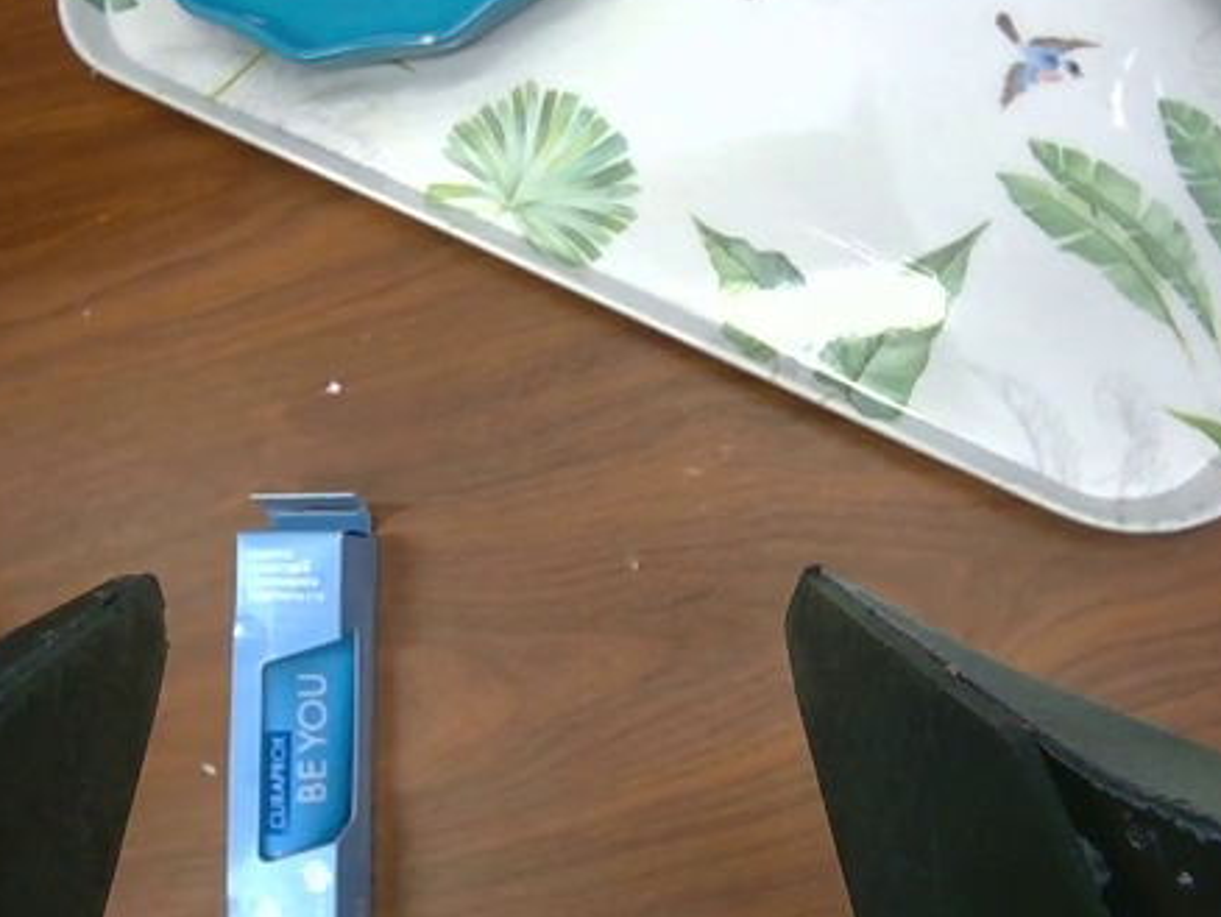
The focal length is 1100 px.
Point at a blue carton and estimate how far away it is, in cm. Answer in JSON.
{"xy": [308, 572], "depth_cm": 34.6}
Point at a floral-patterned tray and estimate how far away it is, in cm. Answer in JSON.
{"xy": [896, 107], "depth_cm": 35.1}
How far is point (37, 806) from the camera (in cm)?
10.9
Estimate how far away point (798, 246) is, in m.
0.35
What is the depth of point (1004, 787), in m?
0.09
